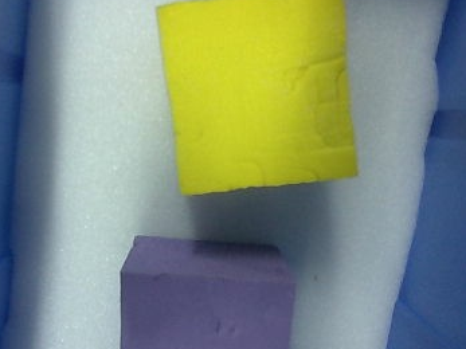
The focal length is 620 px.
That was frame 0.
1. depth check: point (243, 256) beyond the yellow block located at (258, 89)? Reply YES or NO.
YES
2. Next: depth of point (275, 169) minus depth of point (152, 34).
around -5.4 cm
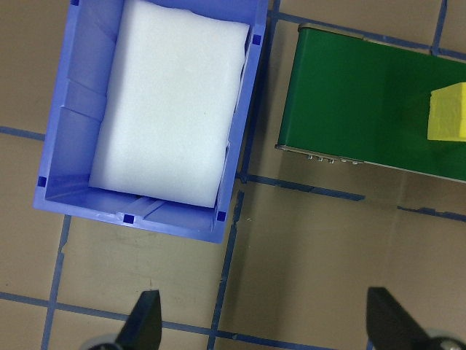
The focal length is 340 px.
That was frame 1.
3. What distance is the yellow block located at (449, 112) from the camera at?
around 39.6 cm
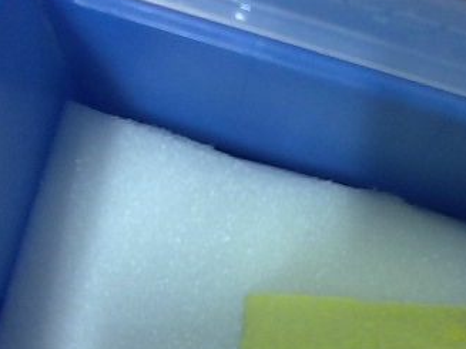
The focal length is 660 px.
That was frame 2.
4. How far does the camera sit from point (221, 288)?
around 17.3 cm
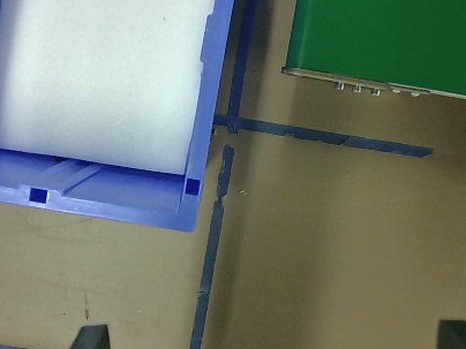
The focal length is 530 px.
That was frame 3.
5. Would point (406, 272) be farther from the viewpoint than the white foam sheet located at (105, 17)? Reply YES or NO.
YES
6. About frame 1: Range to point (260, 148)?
around 49.5 cm
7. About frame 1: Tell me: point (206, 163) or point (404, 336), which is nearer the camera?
point (404, 336)
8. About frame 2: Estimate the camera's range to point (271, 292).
around 17.2 cm
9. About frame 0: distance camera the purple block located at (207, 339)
around 20.9 cm
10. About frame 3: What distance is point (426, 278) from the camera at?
around 50.0 cm
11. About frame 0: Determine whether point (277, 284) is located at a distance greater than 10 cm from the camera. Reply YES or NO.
YES
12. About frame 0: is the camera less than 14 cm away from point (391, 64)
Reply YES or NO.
NO
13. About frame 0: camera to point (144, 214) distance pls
around 26.6 cm
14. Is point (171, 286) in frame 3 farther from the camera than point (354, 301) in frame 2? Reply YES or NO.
YES
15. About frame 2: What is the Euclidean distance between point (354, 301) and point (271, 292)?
around 2.2 cm
